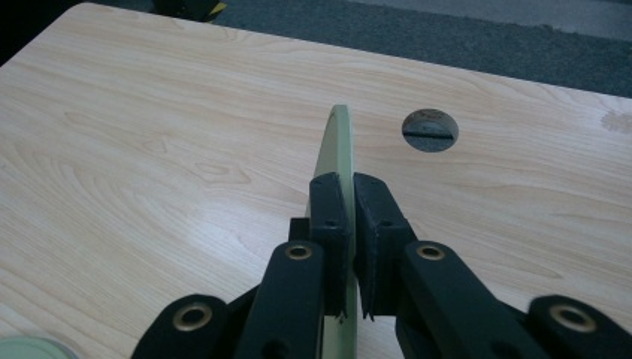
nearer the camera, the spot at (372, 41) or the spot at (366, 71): spot at (366, 71)
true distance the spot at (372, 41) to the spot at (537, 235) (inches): 44.5
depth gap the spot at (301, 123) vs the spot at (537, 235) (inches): 3.1
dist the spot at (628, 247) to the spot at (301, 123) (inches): 10.6
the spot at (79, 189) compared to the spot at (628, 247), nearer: spot at (628, 247)
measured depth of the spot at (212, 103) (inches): 13.6
